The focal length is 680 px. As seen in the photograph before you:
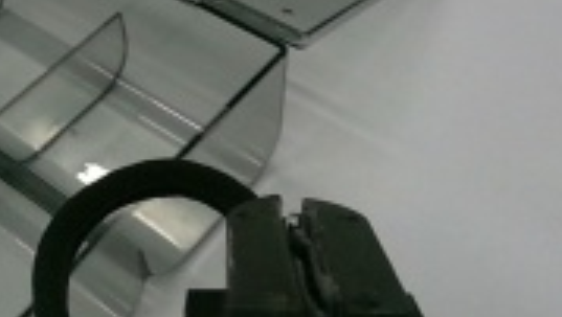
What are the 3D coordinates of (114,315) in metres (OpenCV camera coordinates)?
(-0.044, 0.042, 0.176)

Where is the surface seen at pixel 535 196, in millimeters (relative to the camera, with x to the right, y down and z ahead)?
(75, 12, 207)

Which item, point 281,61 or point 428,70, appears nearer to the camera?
point 281,61

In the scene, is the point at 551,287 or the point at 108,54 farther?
the point at 108,54

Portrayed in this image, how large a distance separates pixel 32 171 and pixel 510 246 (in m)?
0.14

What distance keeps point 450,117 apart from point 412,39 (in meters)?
0.04

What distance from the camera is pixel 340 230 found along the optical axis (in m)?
0.09

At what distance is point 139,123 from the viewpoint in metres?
0.22

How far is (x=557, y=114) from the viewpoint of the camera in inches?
8.87

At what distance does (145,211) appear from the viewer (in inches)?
7.77

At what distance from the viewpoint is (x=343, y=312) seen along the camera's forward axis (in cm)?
7.5

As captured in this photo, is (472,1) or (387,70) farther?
(472,1)

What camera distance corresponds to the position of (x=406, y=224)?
19.9cm

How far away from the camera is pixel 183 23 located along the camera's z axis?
24.6 centimetres

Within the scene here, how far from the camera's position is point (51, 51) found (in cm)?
23.5

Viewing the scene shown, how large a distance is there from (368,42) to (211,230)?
0.09 metres

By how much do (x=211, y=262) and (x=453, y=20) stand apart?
0.414 feet
